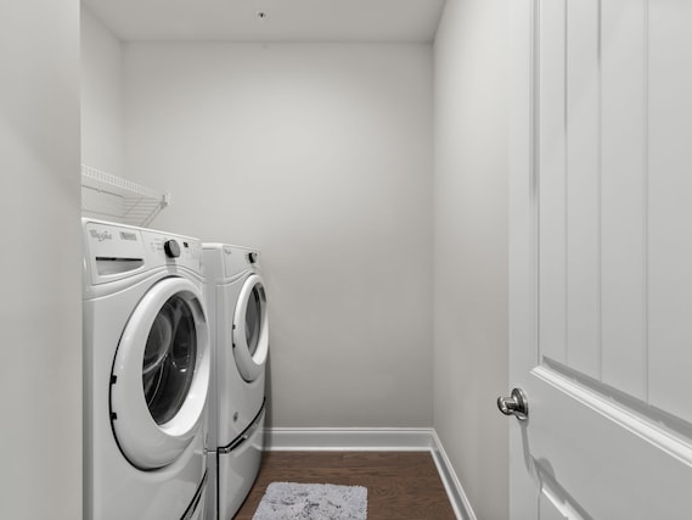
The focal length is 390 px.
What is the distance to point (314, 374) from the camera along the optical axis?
2.40 m

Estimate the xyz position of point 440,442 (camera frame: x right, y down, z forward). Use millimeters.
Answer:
(525, 1005, 2136)

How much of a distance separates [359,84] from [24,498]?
7.64 feet

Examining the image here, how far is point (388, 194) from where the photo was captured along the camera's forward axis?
2379mm

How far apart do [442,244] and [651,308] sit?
1723 mm

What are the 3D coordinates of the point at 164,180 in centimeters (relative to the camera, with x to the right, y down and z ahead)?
(-110, -48, 241)

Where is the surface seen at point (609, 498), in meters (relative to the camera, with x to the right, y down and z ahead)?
(0.33, 0.29, 0.47)

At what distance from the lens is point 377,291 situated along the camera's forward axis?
7.85ft

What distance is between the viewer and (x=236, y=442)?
1714 mm

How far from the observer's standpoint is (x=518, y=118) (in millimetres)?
738

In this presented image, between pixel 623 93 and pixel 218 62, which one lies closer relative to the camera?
pixel 623 93

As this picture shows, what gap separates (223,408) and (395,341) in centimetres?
112

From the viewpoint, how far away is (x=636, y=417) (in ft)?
1.46

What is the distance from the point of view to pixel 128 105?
7.93 ft

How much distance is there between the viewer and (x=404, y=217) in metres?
2.38

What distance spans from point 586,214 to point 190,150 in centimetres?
235

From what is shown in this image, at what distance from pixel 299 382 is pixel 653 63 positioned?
229 centimetres

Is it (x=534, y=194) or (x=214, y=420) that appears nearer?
(x=534, y=194)

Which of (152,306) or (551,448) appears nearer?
(551,448)

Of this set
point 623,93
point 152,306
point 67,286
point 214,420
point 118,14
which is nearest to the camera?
point 623,93

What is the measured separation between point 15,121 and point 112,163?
1852mm

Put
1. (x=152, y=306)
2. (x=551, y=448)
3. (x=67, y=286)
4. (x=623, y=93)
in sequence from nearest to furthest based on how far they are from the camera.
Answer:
1. (x=623, y=93)
2. (x=551, y=448)
3. (x=67, y=286)
4. (x=152, y=306)

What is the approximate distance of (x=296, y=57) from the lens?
7.81 ft
